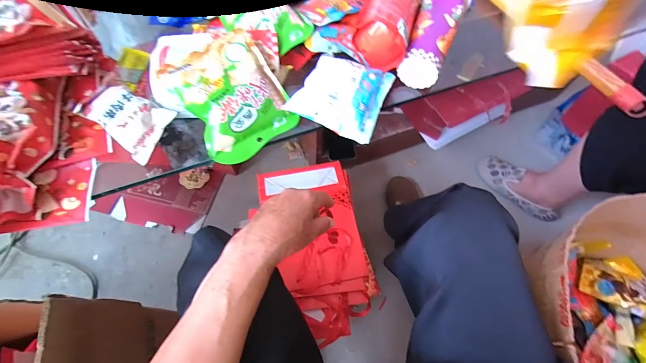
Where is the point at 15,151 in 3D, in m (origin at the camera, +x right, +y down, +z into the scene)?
(-0.354, -0.034, 0.346)

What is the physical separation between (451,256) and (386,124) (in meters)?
0.586

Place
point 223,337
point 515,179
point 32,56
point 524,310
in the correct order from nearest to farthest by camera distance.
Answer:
point 223,337 → point 524,310 → point 32,56 → point 515,179

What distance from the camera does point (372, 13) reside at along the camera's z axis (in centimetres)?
39.1

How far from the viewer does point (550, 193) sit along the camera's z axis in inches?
31.63

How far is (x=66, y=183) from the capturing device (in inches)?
14.44

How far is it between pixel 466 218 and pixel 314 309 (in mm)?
335

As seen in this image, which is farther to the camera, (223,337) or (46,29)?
(46,29)

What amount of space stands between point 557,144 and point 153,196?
1252 millimetres

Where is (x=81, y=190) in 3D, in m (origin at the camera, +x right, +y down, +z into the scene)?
(-0.292, 0.011, 0.363)

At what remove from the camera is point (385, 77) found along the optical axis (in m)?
0.431

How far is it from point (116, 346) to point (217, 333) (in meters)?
0.304

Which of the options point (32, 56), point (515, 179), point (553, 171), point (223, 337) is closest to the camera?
point (223, 337)

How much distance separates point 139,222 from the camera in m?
0.864

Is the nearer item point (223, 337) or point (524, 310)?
point (223, 337)

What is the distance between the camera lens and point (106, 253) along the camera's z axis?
813 millimetres

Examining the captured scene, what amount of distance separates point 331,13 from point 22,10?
42.2 cm

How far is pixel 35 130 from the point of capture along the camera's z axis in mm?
352

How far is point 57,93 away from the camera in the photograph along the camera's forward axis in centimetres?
39.9

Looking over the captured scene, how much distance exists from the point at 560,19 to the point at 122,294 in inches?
38.49

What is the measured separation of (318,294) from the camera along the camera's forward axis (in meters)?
0.560

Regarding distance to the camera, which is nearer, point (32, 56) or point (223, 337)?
point (223, 337)

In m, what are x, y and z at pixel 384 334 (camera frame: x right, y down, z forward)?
(0.152, 0.377, 0.738)
